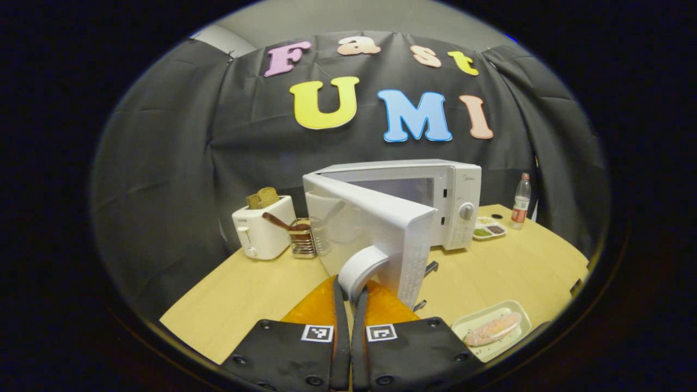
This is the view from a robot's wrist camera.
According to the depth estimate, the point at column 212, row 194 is 0.718m from the camera.
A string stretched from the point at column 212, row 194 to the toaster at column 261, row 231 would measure 0.557m.
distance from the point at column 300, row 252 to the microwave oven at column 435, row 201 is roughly 0.422m
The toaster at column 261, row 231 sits 0.453m from the camera.
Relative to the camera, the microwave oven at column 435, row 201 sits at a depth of 0.410m.
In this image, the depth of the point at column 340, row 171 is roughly 0.403m.
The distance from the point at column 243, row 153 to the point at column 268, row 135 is 0.167m.
